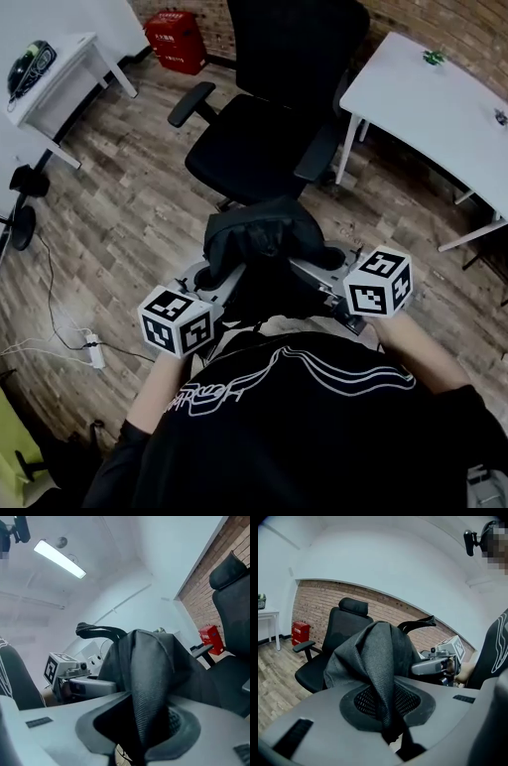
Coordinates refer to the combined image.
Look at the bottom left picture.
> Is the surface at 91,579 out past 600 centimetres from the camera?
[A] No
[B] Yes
A
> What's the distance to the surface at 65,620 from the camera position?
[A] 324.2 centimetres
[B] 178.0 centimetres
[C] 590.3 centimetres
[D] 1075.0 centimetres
A
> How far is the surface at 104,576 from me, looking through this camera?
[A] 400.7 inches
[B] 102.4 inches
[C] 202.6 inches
B
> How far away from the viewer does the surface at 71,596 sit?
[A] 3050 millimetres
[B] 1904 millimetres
A
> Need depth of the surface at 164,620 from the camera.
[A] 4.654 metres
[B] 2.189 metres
B
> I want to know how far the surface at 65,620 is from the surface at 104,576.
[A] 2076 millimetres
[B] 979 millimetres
A
